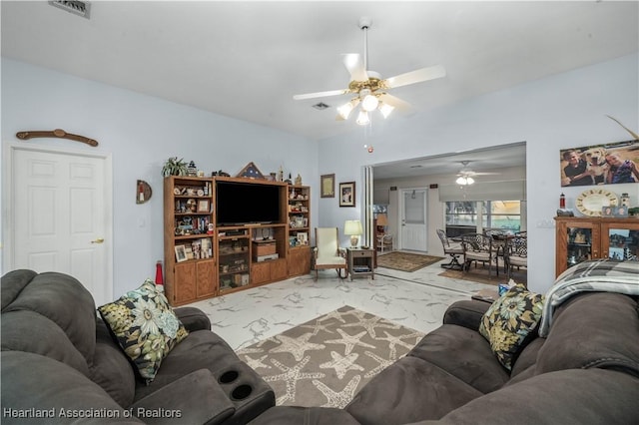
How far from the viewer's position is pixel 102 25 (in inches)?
88.1

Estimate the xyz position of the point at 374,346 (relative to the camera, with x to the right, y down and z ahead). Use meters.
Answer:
(0.52, 1.27, 2.52)

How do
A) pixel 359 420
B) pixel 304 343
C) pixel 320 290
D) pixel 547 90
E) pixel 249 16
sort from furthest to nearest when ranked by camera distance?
pixel 320 290 → pixel 547 90 → pixel 304 343 → pixel 249 16 → pixel 359 420

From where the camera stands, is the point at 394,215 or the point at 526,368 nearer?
the point at 526,368

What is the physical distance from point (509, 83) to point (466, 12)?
1709mm

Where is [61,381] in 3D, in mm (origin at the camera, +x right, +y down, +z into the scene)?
(-612, 401, 632)

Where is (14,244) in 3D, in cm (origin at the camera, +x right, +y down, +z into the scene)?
(-323, 34, 282)

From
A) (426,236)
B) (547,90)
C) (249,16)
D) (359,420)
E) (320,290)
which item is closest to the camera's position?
(359,420)

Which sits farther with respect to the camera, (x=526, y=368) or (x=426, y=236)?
(x=426, y=236)

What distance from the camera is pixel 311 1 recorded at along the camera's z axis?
1.96m

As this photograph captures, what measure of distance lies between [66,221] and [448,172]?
27.2 feet

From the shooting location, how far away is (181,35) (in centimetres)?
236

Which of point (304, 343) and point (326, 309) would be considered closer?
point (304, 343)

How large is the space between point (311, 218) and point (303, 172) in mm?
1020

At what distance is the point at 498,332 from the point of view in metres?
1.55

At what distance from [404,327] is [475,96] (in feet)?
10.5

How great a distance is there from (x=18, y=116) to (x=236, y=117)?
253 cm

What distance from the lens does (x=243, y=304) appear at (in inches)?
145

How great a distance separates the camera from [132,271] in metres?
3.57

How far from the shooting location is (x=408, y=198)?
8.91 meters

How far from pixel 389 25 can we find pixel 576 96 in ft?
7.96

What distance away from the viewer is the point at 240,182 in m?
4.39

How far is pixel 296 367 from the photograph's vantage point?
2.19 meters
